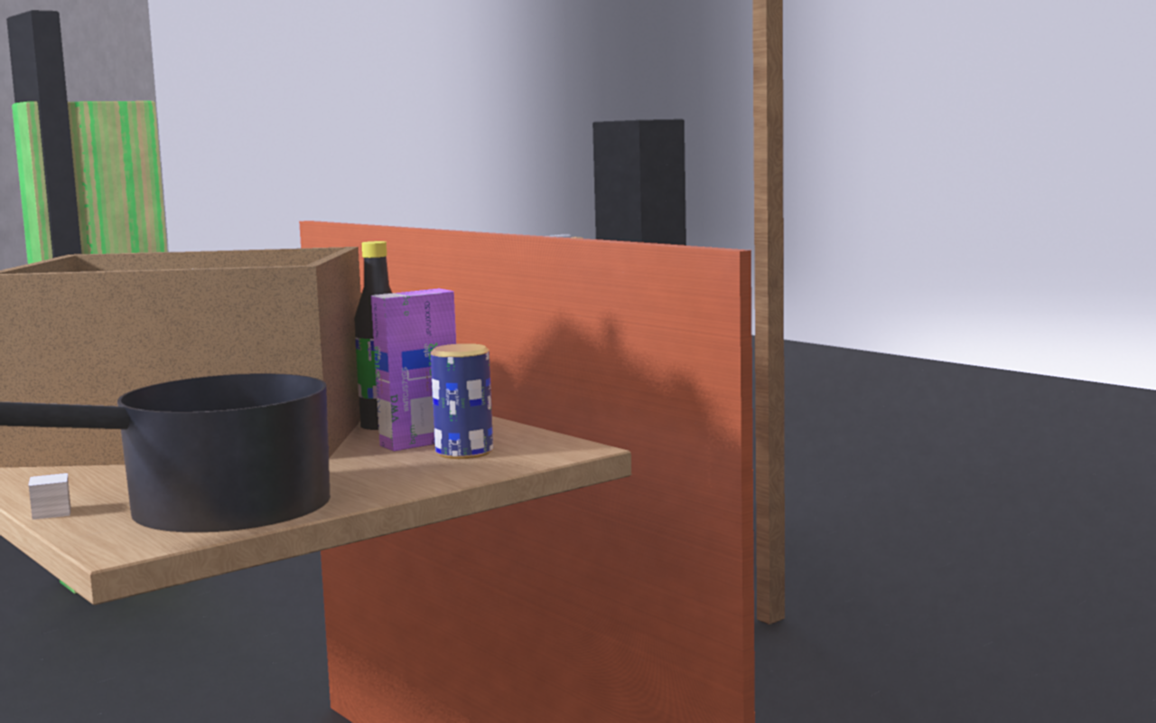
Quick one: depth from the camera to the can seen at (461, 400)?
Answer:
In camera coordinates, the can seen at (461, 400) has a depth of 1.46m.
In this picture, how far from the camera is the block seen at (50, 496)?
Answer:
From where the picture was taken, the block seen at (50, 496) is about 1.29m away.
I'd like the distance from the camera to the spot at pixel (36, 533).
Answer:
Relative to the camera, the spot at pixel (36, 533) sits at a depth of 1.24m.
